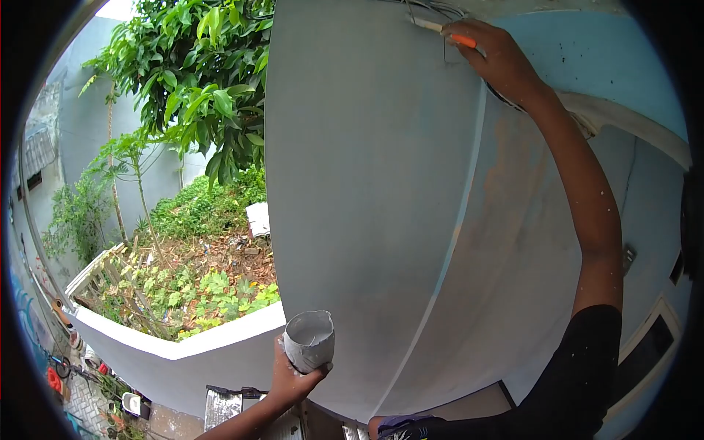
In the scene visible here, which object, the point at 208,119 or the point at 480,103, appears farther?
the point at 208,119

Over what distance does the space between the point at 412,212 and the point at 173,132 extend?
314.7 cm

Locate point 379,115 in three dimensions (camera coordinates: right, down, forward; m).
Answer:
(0.045, -0.186, 0.359)

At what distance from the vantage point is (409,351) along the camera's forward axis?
76.5 centimetres

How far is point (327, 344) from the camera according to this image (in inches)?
12.44

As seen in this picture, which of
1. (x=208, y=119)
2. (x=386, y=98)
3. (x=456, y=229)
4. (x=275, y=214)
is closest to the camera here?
(x=386, y=98)

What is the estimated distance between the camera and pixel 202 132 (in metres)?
0.978

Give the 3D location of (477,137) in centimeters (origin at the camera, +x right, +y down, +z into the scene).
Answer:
(26.0, -17.9, 39.8)

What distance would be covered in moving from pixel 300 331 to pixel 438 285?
1.297 ft

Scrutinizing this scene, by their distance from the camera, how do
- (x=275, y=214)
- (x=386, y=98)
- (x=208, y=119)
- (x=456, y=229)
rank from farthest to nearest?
(x=208, y=119) > (x=456, y=229) > (x=275, y=214) > (x=386, y=98)

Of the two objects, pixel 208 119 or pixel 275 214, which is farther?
pixel 208 119

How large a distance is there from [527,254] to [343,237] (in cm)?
62.3

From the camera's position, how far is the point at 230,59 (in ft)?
3.312

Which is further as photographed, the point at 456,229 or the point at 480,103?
the point at 456,229

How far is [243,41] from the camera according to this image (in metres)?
1.041

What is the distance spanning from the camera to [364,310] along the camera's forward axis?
1.976ft

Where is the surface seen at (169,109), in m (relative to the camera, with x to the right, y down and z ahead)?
(-1.038, -0.636, 0.825)

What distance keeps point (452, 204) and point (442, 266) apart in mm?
177

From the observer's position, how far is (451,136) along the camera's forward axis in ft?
1.292

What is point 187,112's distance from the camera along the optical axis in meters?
0.800

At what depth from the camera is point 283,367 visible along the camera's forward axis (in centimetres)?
31.6

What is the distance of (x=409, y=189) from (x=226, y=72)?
5.350ft

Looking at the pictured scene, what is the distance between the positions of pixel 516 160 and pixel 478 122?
157mm
